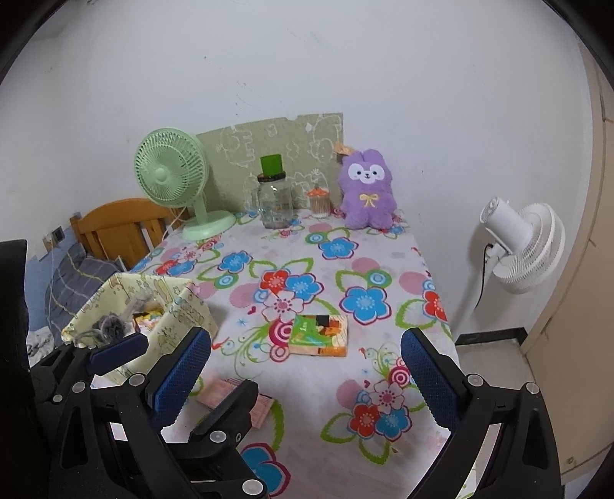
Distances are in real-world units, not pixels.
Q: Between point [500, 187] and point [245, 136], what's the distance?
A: 819 millimeters
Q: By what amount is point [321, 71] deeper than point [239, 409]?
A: 381 millimeters
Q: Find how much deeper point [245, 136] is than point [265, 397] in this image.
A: 376 millimeters
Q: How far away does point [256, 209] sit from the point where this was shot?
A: 738 millimeters
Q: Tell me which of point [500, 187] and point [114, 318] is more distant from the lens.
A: point [500, 187]
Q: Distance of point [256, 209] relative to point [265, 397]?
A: 611 millimeters
